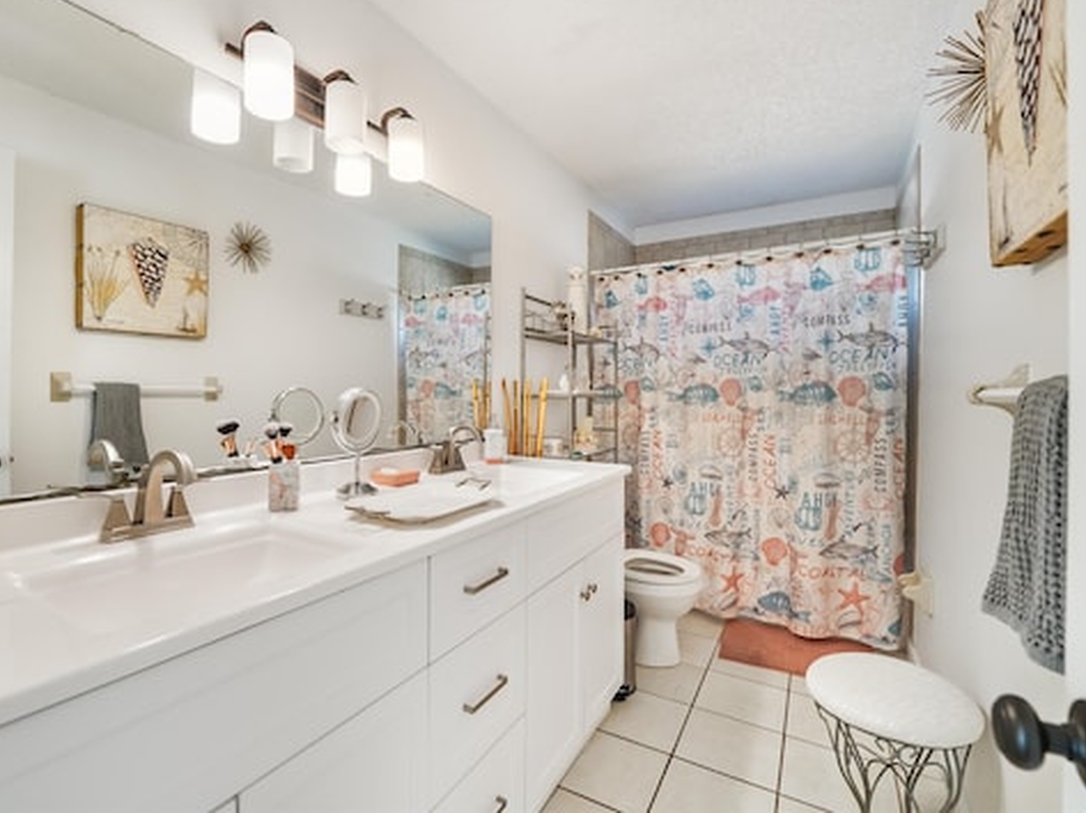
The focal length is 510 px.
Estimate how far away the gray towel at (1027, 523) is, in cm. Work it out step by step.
Endpoints: (1043, 378), (1038, 665)
Physical span ≈ 35.5 cm
Span in pixels = √((1043 - 1038)² + (665 - 378)²) = 287 px
Distance = focal length × physical span / span in pixels = 510 × 35.5 / 287 = 63.1 cm
